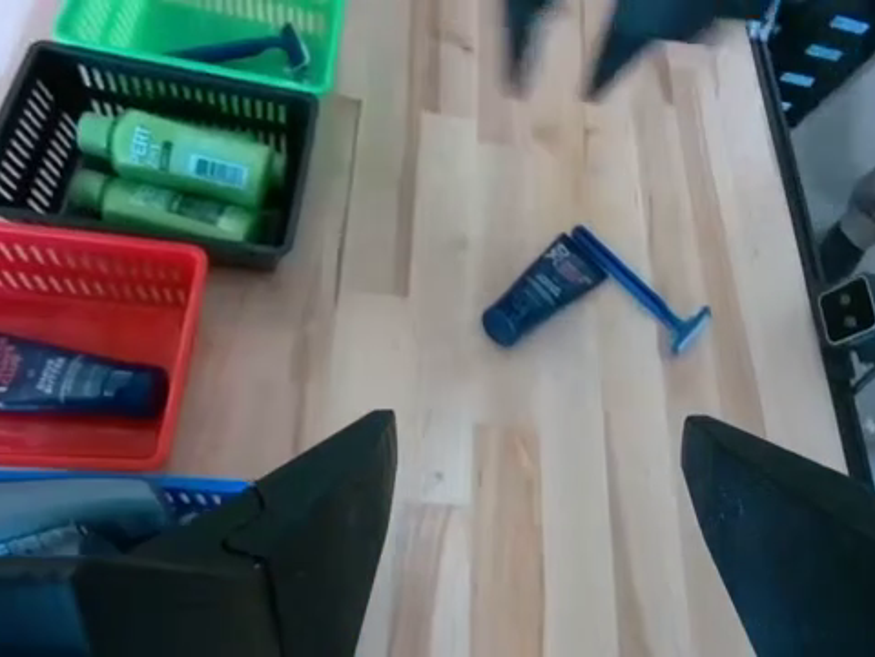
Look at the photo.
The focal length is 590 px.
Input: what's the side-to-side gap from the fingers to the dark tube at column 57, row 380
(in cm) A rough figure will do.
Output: 22 centimeters to the left, more or less.
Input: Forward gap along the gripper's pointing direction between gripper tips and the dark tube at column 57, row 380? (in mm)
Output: Still 165 millimeters.
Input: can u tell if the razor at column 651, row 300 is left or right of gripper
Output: Right, I think.
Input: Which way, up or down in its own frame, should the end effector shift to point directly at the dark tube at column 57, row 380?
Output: Shift down.
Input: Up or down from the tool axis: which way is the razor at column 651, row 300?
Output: It's down in the gripper's frame.
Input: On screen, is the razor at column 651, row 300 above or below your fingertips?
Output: In the frame, the razor at column 651, row 300 is above the fingertips.
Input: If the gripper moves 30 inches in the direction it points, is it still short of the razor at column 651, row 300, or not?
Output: no
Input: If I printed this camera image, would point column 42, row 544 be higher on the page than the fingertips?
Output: No.
